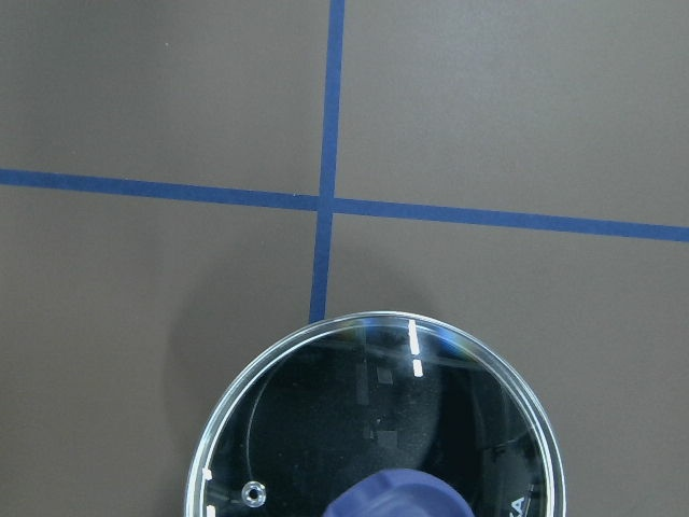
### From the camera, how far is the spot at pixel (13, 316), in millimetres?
308

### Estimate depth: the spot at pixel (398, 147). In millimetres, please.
329

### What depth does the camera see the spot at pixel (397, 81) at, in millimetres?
331

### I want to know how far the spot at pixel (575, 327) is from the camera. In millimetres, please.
329

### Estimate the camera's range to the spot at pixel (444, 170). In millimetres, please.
330

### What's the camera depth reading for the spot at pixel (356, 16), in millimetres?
332

